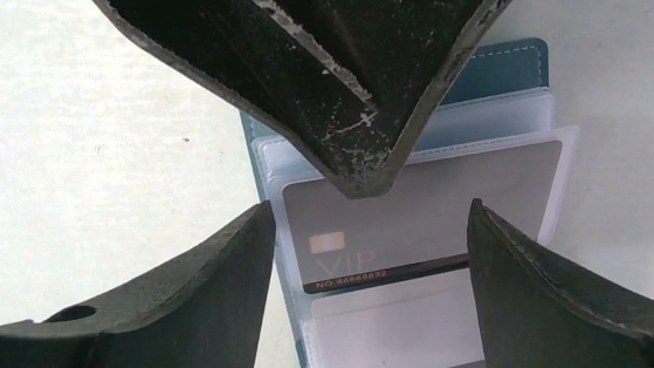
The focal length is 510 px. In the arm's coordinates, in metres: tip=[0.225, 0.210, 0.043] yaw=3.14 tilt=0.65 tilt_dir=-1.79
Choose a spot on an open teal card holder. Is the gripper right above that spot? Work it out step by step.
Open teal card holder: pixel (513, 65)
Spot straight below the gripper: (361, 194)
Offset right in the picture: about 0.054 m
Offset up in the picture: about 0.041 m
Picture right, in the arm's axes = (cos(yaw), sin(yaw)) = (cos(3.14), sin(3.14)) = (-1.000, 0.002)
Picture up, in the arm's axes = (-sin(yaw), cos(yaw)) = (-0.002, -1.000)
Move = offset right * picture right + offset up * picture up = 0.054 * (-1.000, 0.002) + 0.041 * (-0.002, -1.000) = (-0.054, -0.041) m
Target = tip + move = (0.225, 0.210) + (-0.054, -0.041) = (0.171, 0.169) m
Distance to move = sqrt((-0.054)^2 + (-0.041)^2) = 0.068 m
Lined up (within 0.02 m)? 0.068 >= 0.02, so no
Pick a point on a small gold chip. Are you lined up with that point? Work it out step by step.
Small gold chip: pixel (325, 242)
Spot straight below the gripper: (361, 194)
Offset right in the picture: about -0.012 m
Offset up in the picture: about -0.016 m
Picture right, in the arm's axes = (cos(yaw), sin(yaw)) = (cos(3.14), sin(3.14)) = (-1.000, 0.002)
Picture up, in the arm's axes = (-sin(yaw), cos(yaw)) = (-0.002, -1.000)
Move = offset right * picture right + offset up * picture up = -0.012 * (-1.000, 0.002) + (-0.016) * (-0.002, -1.000) = (0.012, 0.016) m
Target = tip + move = (0.225, 0.210) + (0.012, 0.016) = (0.237, 0.226) m
Distance to move = sqrt(0.012^2 + 0.016^2) = 0.02000 m
Lined up (within 0.02 m)? 0.02000 >= 0.02, so no
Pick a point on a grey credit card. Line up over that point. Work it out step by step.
Grey credit card: pixel (426, 216)
Spot straight below the gripper: (361, 194)
Offset right in the picture: about 0.022 m
Offset up in the picture: about -0.009 m
Picture right, in the arm's axes = (cos(yaw), sin(yaw)) = (cos(3.14), sin(3.14)) = (-1.000, 0.002)
Picture up, in the arm's axes = (-sin(yaw), cos(yaw)) = (-0.002, -1.000)
Move = offset right * picture right + offset up * picture up = 0.022 * (-1.000, 0.002) + (-0.009) * (-0.002, -1.000) = (-0.022, 0.009) m
Target = tip + move = (0.225, 0.210) + (-0.022, 0.009) = (0.203, 0.219) m
Distance to move = sqrt((-0.022)^2 + 0.009^2) = 0.024 m
Lined up already (within 0.02 m)? 0.024 >= 0.02, so no
